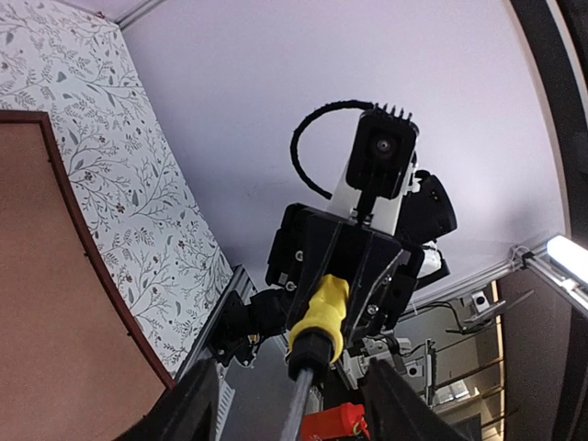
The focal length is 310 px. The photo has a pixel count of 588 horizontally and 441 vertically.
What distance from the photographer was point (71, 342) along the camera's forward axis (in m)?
0.27

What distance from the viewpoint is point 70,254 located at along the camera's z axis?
1.032 ft

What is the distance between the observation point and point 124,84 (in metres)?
0.57

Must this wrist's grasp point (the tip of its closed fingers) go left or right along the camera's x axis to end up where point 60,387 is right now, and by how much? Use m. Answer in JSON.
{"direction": "left", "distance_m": 0.235}

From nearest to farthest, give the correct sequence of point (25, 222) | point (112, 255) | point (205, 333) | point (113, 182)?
point (25, 222), point (112, 255), point (113, 182), point (205, 333)

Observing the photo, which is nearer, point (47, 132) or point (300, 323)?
point (300, 323)

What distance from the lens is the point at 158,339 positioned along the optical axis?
41.4 cm

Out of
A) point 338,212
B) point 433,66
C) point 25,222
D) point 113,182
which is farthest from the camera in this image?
point 433,66

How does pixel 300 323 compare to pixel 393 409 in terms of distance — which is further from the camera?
pixel 300 323

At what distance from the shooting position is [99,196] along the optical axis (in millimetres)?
411

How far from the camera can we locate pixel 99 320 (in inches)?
12.59

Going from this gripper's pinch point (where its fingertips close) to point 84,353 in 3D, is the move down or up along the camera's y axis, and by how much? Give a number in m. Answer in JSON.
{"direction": "down", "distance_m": 0.102}

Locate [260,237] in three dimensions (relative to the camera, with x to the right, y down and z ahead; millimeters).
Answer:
(-76, 53, 775)

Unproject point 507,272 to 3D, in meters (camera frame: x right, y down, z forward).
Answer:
(0.606, 0.157, 0.726)

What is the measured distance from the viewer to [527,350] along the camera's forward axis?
3.10 meters

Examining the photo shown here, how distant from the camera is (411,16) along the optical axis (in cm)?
59.8

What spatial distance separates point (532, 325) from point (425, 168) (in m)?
3.79

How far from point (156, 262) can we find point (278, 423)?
18.27 inches

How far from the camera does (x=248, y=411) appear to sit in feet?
1.75

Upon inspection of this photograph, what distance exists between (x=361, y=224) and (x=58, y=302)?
1.064ft

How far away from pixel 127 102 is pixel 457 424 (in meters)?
3.91

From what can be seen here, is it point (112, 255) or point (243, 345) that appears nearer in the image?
point (112, 255)

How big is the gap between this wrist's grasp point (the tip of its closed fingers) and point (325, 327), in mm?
20

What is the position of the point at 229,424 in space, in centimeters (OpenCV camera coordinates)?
(-10.9, 36.4, 46.0)

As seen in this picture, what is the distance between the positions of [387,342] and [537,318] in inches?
134.34

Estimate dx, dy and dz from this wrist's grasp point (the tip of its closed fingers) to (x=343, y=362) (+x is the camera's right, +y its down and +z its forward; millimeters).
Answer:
(238, 617, 1224)

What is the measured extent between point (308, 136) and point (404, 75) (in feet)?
0.89
